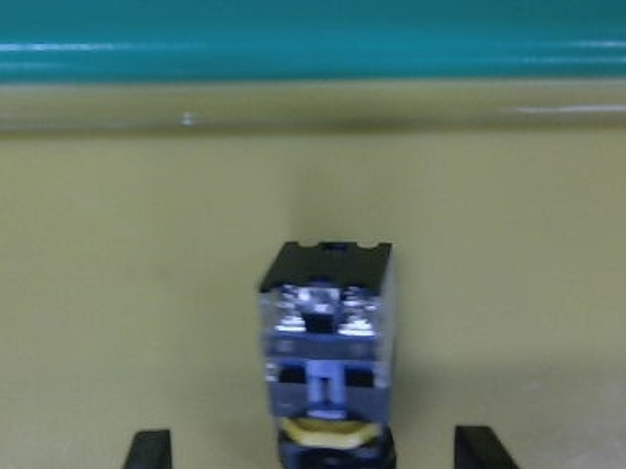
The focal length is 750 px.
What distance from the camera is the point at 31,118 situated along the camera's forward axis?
18.1cm

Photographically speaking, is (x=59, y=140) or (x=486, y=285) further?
(x=486, y=285)

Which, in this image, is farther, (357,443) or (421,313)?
(421,313)

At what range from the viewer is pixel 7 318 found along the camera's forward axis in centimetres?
20.3

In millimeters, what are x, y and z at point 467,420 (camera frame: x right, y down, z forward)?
(46, 56, 234)

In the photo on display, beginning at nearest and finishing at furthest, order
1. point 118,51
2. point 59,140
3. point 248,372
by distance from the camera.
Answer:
point 118,51 → point 59,140 → point 248,372

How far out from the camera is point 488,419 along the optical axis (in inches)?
9.26

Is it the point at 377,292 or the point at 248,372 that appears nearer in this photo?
the point at 377,292

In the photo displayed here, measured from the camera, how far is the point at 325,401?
0.595ft

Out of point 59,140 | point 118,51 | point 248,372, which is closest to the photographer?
point 118,51

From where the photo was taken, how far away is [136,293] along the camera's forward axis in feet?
0.680

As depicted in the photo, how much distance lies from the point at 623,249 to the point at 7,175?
0.579 ft

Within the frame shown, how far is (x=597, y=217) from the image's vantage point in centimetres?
22.5

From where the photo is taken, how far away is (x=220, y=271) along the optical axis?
8.25 inches

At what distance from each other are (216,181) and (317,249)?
34mm

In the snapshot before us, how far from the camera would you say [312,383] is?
180mm

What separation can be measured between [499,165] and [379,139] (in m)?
0.036

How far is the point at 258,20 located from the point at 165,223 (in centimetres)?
6.0

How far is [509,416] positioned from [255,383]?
79mm

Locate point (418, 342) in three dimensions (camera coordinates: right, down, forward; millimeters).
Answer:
(30, 31, 225)

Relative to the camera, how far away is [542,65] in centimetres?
18.1

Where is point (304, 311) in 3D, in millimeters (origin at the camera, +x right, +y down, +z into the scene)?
(-2, 18, 174)

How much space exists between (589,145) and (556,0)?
4.3 cm
